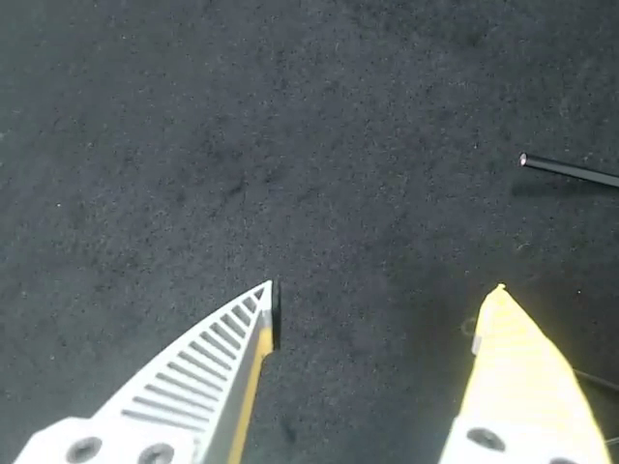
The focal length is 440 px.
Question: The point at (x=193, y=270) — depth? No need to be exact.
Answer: 0.21 metres from the camera.

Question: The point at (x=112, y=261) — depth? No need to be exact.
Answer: 0.22 metres from the camera.

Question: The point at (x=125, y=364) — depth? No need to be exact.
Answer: 0.21 metres from the camera.

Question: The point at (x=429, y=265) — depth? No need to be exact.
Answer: 0.19 metres from the camera.

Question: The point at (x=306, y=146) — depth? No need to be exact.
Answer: 0.21 metres from the camera.

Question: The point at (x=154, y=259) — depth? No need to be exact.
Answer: 0.21 metres from the camera.

